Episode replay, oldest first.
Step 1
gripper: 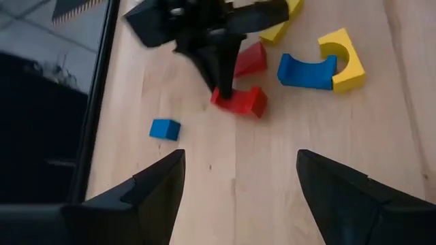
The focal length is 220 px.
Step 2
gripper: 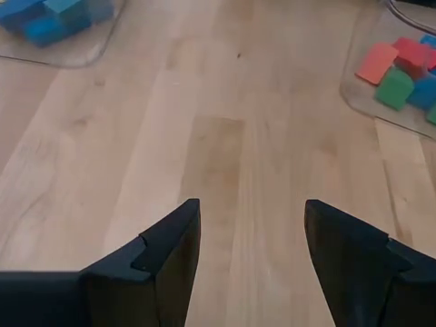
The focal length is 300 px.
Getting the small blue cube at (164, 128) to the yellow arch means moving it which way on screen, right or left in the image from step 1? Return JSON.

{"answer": "right"}

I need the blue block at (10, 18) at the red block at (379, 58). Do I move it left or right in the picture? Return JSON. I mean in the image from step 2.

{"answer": "right"}

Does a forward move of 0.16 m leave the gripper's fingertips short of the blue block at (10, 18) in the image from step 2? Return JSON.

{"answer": true}

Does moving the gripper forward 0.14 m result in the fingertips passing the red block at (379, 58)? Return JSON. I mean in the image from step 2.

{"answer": false}

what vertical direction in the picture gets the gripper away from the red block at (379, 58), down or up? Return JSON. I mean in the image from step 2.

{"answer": "down"}

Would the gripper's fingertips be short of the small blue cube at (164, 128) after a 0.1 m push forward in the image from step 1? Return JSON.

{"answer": true}

